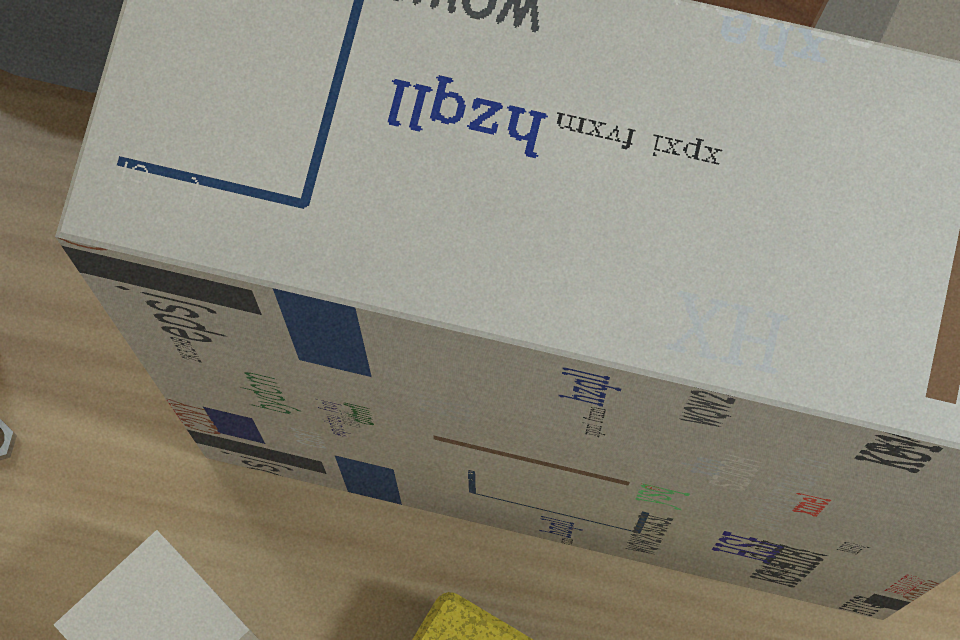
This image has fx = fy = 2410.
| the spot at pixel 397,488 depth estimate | 0.552m. |
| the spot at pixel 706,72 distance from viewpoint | 0.382m. |
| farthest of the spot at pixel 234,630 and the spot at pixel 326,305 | The spot at pixel 234,630. |
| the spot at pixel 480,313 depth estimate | 0.374m. |
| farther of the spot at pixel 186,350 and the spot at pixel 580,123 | The spot at pixel 186,350. |
